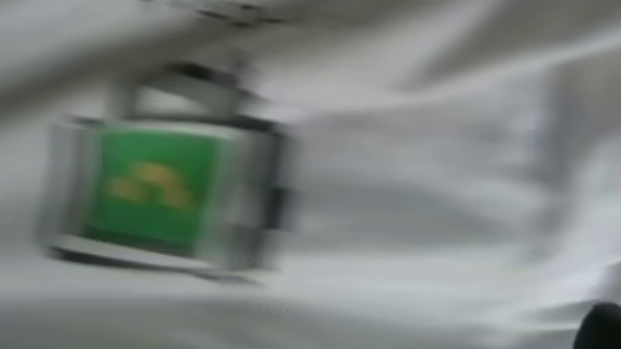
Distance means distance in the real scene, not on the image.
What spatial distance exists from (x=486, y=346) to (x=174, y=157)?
188mm

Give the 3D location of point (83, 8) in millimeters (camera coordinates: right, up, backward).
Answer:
(-109, 79, -288)

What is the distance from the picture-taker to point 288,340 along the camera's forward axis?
1.119 feet

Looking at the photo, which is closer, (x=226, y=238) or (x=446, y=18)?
(x=446, y=18)

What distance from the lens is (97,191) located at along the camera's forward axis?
12.49 inches

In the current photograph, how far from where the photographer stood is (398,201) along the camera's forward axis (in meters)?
0.315

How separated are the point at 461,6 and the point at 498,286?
0.466 feet

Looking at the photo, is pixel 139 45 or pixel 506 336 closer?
pixel 139 45

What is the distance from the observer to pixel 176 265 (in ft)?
1.080

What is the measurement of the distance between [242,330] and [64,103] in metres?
0.149

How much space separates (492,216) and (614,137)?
68 mm

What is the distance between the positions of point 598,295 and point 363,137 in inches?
5.65

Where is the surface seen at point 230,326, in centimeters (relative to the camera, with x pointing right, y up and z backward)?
(-4.3, -8.0, -33.9)

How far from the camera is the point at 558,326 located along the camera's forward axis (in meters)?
0.334

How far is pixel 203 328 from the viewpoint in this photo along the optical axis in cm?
34.0

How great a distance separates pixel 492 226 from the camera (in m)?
0.318

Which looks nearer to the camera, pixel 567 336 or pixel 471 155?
pixel 471 155

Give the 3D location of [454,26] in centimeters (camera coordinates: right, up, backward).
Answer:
(6.7, 6.9, -28.8)

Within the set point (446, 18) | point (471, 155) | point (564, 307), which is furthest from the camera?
point (564, 307)

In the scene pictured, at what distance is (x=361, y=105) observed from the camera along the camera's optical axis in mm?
300

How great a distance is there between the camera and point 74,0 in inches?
11.30

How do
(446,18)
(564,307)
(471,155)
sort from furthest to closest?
1. (564,307)
2. (471,155)
3. (446,18)

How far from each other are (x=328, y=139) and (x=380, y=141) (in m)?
0.025
